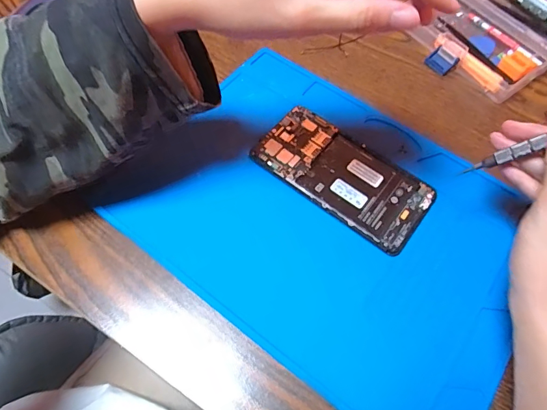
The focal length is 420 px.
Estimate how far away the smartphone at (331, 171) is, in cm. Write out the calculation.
Opposite edges: (271, 127), (417, 227)
Actual size across the view ≈ 14.9 cm
Size in pixels = √((417 − 271)² + (227 − 127)²) = 177 px
Depth = focal length × actual size ÷ size in pixels = 420 × 14.9 ÷ 177 = 35.4 cm
